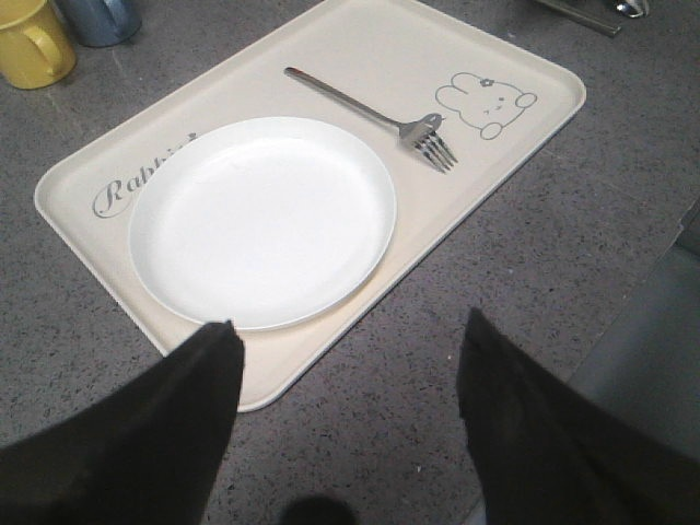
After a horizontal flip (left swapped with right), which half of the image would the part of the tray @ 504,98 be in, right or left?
Left
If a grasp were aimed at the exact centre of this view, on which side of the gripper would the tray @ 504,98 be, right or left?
Right
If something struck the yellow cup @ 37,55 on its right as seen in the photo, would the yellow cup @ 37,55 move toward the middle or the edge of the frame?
The edge
